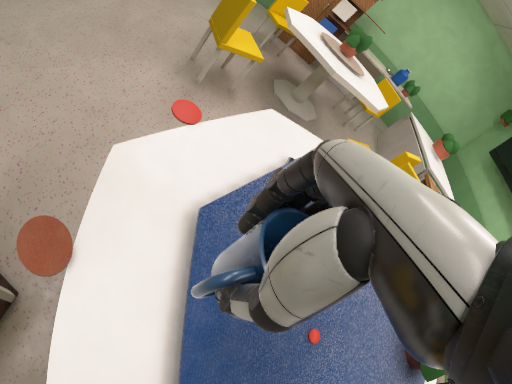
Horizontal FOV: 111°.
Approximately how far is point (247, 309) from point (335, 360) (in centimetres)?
54.6

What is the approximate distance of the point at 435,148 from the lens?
293.4 cm

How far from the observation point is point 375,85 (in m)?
2.548

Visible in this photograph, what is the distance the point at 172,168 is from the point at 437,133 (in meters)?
5.754

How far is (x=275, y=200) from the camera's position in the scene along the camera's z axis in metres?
0.230

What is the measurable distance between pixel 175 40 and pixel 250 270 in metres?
2.462

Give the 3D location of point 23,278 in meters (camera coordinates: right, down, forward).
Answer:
(-0.951, 0.354, 0.738)

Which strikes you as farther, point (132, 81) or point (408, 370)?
point (132, 81)

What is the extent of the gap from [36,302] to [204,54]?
7.542 feet

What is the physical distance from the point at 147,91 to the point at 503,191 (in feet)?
16.541

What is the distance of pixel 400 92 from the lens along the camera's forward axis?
323.5 centimetres

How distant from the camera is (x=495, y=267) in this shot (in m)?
0.051

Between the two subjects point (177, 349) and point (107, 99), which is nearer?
point (177, 349)

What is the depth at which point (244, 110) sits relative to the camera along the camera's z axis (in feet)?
6.958

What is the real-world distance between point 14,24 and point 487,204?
6.190m

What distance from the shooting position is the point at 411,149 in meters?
2.925

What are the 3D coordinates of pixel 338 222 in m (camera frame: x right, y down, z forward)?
(0.034, 0.013, 0.105)

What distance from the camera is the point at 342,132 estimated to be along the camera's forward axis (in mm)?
3158

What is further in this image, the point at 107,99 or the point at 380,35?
the point at 380,35

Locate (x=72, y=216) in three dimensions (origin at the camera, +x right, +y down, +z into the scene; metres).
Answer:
(-0.834, 0.111, 0.993)

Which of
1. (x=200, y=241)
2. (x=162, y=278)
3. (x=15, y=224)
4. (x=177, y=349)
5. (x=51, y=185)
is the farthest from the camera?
(x=51, y=185)

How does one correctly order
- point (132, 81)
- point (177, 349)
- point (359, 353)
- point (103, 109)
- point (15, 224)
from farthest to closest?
point (132, 81)
point (103, 109)
point (15, 224)
point (359, 353)
point (177, 349)

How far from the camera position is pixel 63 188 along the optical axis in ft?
3.328
